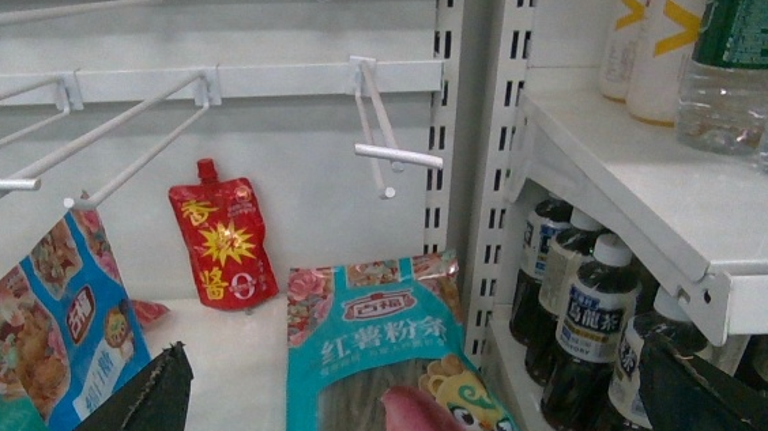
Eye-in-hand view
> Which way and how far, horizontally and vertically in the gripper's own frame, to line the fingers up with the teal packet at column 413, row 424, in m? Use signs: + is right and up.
0.033, -0.267
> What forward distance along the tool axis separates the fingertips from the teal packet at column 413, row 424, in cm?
22.1
